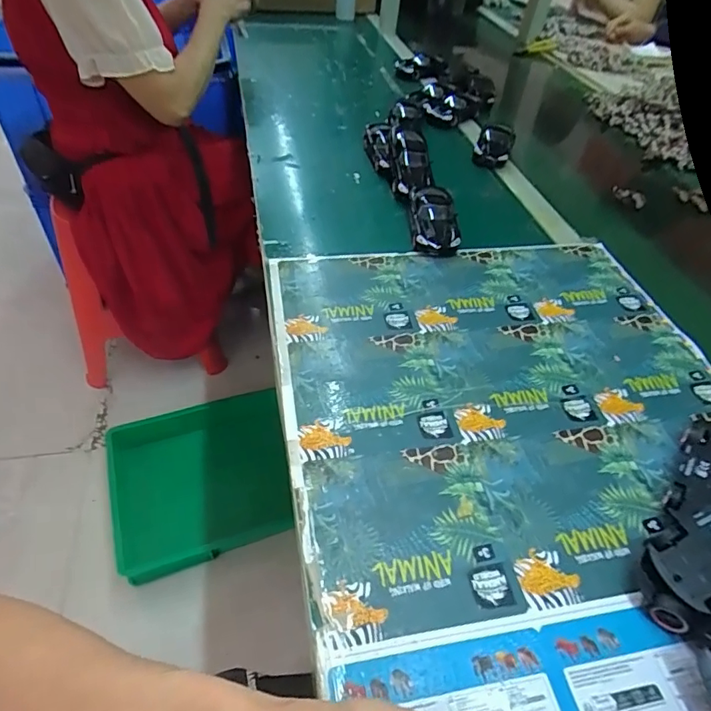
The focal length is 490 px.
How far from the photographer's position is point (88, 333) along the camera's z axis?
1.346 metres

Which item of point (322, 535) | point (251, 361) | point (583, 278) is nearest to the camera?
point (322, 535)

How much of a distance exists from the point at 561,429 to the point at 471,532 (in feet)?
0.472

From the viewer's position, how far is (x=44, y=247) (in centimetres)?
179.8

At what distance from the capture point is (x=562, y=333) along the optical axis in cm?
54.2

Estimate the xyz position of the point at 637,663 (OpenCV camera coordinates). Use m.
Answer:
(0.187, 0.204, 0.323)

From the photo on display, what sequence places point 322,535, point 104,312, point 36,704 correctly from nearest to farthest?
point 36,704, point 322,535, point 104,312

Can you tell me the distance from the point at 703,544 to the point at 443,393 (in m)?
0.225

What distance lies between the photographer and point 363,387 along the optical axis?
46.5 cm

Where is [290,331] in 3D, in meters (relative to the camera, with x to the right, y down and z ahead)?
(-0.068, -0.025, 0.512)

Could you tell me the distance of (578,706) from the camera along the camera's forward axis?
304mm

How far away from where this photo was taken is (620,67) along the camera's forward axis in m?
1.208

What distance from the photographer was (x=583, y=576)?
35.9cm

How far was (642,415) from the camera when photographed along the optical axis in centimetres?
46.7

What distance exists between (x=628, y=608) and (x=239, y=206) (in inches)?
41.94

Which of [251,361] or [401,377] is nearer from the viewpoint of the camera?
[401,377]

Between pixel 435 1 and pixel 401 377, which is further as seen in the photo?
pixel 435 1

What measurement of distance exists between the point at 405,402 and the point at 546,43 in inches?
50.57

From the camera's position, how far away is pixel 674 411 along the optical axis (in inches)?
18.60

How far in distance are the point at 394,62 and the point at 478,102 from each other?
0.230 m

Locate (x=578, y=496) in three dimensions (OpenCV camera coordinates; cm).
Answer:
(18.5, 11.7, 40.3)

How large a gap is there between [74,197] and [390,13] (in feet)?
2.730

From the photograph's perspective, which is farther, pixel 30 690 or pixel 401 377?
pixel 401 377
